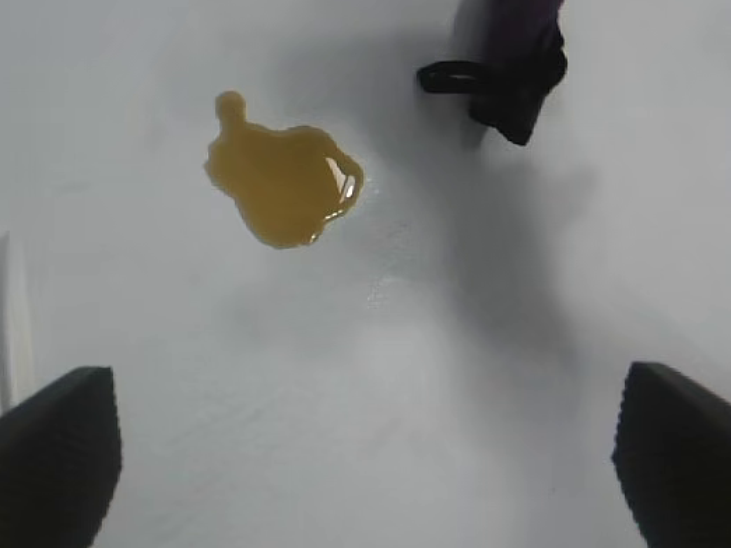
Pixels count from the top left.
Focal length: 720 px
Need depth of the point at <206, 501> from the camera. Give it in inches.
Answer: Around 13.0 inches.
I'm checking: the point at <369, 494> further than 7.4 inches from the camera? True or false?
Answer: True
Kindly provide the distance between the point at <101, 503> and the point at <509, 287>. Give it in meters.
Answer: Best guess: 0.286 meters.
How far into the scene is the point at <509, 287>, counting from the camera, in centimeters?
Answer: It's roughly 37.7 centimeters from the lens.
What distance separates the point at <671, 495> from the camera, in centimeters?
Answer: Roughly 10.8 centimeters.
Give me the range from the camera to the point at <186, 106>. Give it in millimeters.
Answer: Somewhere near 298 millimeters.
